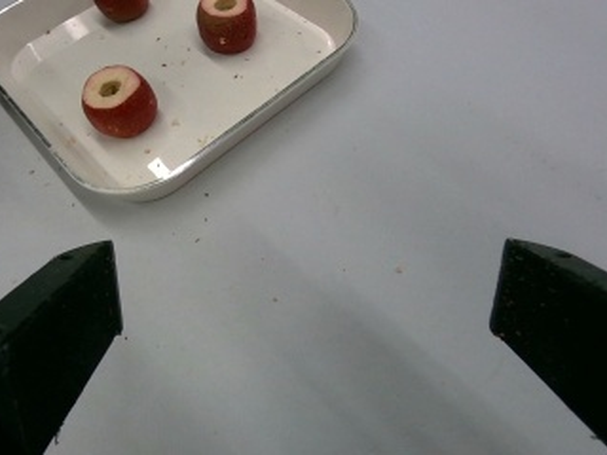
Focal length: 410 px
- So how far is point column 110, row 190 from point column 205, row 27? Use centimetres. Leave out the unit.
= 9.6
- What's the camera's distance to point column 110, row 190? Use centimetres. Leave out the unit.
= 14.9
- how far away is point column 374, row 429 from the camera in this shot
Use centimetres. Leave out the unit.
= 13.1
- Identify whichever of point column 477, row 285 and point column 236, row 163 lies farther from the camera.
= point column 236, row 163
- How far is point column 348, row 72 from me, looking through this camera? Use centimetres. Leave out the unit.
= 20.3
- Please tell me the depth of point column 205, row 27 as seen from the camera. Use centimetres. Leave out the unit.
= 19.2
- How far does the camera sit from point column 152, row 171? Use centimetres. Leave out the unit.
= 17.2
